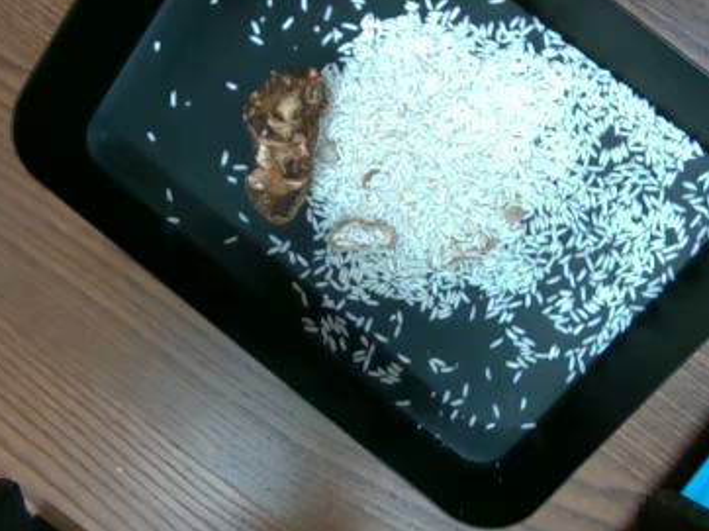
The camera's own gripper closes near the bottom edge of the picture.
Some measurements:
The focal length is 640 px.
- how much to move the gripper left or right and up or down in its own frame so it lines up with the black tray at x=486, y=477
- Shift 2.7 in right and 5.1 in down.
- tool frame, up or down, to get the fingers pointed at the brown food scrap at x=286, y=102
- It's up in the gripper's frame.
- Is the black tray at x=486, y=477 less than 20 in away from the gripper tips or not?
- Yes.
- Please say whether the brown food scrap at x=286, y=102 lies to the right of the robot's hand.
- No.
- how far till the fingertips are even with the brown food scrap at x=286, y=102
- About 7.4 in along the axis.
